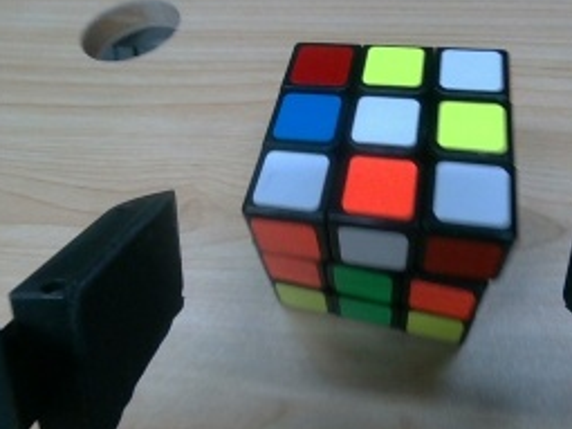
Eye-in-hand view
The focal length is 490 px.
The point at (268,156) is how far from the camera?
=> 109 millimeters
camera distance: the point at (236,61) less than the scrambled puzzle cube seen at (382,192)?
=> no
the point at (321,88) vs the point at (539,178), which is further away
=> the point at (539,178)
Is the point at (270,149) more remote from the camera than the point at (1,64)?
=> no
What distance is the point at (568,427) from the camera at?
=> 118 millimeters
